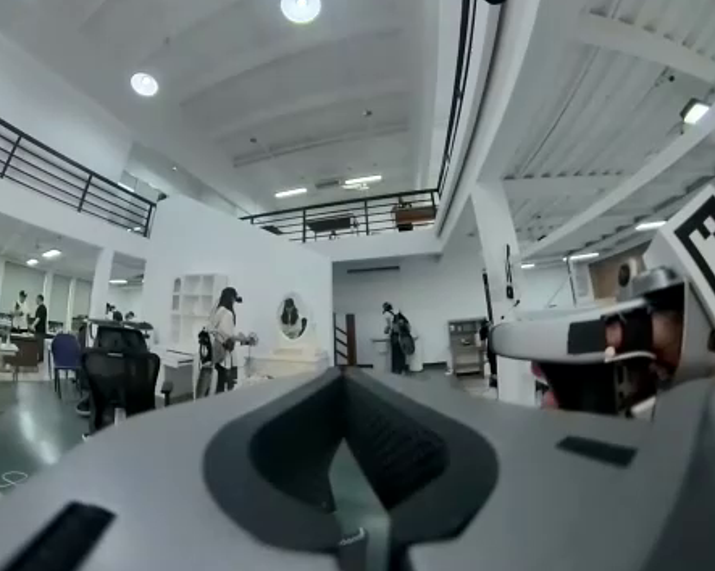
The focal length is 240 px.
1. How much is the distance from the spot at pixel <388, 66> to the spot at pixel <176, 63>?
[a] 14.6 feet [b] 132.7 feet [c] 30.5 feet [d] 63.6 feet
a
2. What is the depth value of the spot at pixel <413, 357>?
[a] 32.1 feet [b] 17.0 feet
b
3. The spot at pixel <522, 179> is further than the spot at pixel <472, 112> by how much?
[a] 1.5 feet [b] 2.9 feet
b
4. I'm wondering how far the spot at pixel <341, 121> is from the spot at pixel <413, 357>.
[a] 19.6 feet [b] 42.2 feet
a
